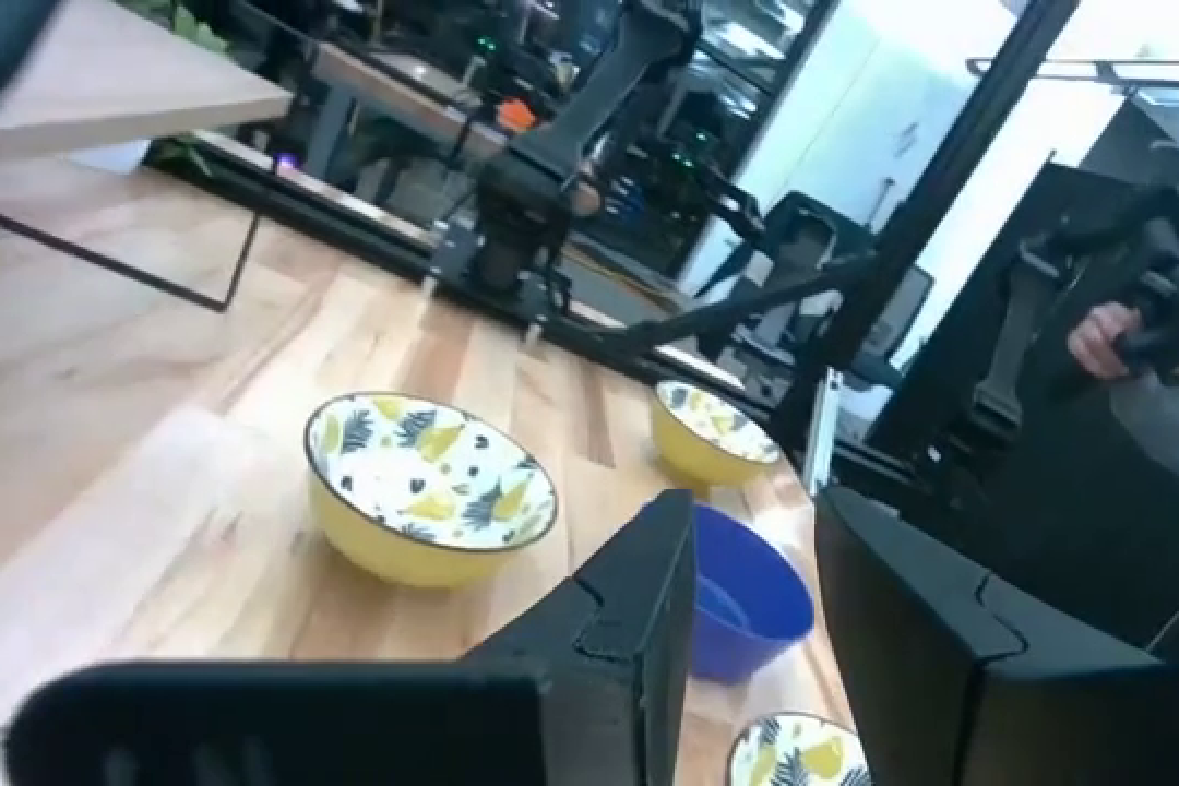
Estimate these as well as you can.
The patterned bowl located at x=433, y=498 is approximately five inches in width.
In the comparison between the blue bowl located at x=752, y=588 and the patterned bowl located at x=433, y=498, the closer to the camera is the patterned bowl.
